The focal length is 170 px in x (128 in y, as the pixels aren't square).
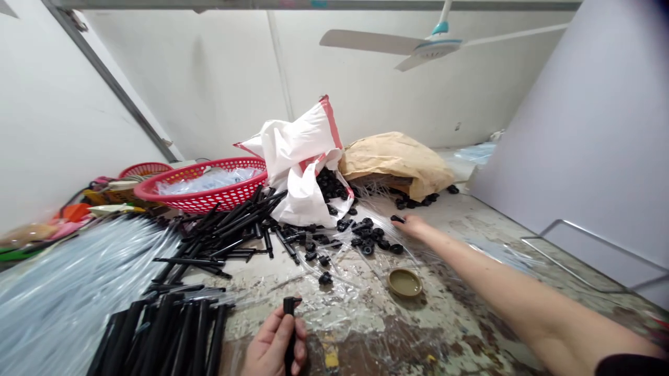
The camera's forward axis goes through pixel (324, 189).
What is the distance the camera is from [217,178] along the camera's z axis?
2.245ft

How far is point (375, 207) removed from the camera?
57.3 centimetres

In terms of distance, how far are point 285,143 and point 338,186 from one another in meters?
0.26

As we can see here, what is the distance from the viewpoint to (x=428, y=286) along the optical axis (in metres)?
0.32

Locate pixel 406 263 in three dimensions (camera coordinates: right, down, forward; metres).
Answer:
(0.181, 0.217, 0.369)

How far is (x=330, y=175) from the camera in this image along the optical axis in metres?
0.64

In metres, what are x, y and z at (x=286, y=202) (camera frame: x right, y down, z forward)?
(-0.113, 0.046, 0.486)

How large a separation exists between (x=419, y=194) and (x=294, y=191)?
1.241ft

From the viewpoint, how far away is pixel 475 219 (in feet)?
1.62

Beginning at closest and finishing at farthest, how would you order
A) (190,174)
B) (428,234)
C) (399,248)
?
(428,234)
(399,248)
(190,174)

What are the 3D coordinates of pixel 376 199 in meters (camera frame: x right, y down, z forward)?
(0.191, 0.044, 0.618)

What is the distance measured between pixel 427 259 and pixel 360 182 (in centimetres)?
38.3

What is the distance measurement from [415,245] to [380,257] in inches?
3.95

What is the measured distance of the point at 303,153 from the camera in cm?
51.0

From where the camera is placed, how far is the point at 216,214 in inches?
21.31

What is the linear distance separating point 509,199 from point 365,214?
1.477 feet

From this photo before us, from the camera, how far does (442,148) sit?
1.34 meters

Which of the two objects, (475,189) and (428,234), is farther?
(475,189)

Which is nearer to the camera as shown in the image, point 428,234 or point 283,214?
point 428,234

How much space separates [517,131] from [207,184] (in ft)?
3.34

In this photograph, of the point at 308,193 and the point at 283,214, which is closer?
the point at 308,193

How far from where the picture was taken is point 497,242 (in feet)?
1.35

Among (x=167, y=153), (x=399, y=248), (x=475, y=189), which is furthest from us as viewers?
(x=167, y=153)
